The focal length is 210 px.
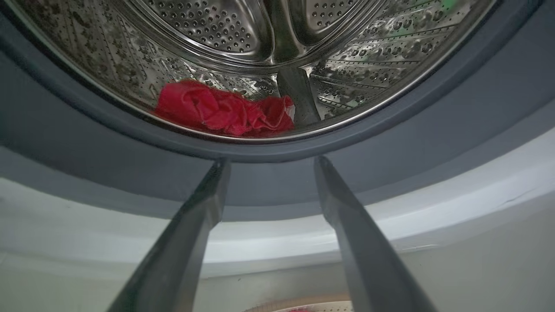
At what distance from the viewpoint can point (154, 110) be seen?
0.203 m

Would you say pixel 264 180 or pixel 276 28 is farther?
pixel 276 28

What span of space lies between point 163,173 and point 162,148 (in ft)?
0.091

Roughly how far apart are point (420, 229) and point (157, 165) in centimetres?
27.1

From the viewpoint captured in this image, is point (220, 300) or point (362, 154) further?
point (220, 300)

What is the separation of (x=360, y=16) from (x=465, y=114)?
0.400 meters

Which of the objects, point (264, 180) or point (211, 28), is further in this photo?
point (211, 28)

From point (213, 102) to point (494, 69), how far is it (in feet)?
0.773

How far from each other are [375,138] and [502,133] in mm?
87

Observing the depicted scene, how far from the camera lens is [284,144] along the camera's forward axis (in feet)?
0.774

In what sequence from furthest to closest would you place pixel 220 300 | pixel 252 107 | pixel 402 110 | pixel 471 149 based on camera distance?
pixel 220 300 > pixel 252 107 > pixel 402 110 > pixel 471 149

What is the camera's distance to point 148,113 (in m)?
0.195

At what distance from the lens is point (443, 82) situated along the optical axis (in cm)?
16.8

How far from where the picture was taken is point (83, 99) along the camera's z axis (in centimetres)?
15.1

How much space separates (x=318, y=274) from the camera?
0.440m

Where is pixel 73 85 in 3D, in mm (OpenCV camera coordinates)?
(-148, -46, 148)

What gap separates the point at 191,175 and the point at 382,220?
21.3 centimetres

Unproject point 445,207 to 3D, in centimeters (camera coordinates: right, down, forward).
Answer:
(17.4, 6.1, 21.4)

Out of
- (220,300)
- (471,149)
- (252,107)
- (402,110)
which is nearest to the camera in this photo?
(471,149)

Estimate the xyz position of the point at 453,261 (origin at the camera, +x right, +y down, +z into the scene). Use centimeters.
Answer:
(38.2, 24.6, 44.1)

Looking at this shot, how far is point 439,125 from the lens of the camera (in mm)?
162

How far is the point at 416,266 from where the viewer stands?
0.442 metres

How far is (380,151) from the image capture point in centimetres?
18.8
